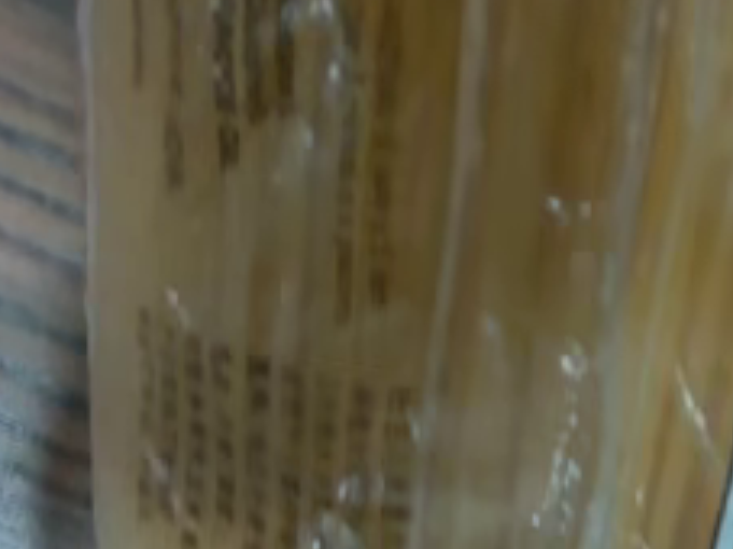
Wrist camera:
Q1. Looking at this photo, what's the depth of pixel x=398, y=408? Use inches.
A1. about 3.0 inches

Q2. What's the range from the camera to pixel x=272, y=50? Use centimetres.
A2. about 7.3 centimetres

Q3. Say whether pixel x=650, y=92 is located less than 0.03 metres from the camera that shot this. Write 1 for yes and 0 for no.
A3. 0

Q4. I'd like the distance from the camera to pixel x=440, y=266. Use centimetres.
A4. about 7.3 centimetres

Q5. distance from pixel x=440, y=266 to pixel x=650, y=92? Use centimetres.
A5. about 1.9 centimetres

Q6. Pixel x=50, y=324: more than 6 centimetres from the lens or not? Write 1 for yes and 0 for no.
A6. 1

